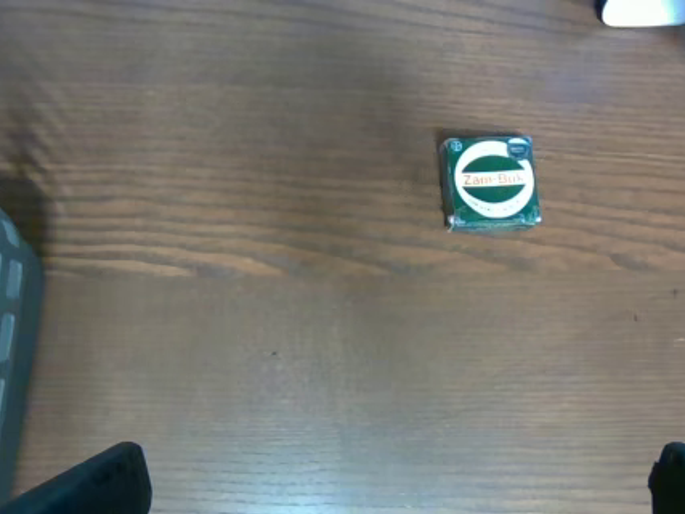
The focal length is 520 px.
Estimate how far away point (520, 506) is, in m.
0.354
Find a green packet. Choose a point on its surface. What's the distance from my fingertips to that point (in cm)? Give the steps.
Where the fingertips would meet: at (390, 475), depth ~ 9.5 cm
Green packet: at (490, 185), depth ~ 36.2 cm
Forward = object depth - fingertip depth = 36.2 - 9.5 = 26.7 cm
Right of the fingertips ~ 6.6 cm
Down from the fingertips ~ -10.7 cm
Total distance = sqrt(forward**2 + right**2 + down**2) = sqrt(26.7**2 + 6.6**2 + (-10.7)**2) = 29.5 cm
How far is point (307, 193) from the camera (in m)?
0.374
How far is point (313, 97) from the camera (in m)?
0.386
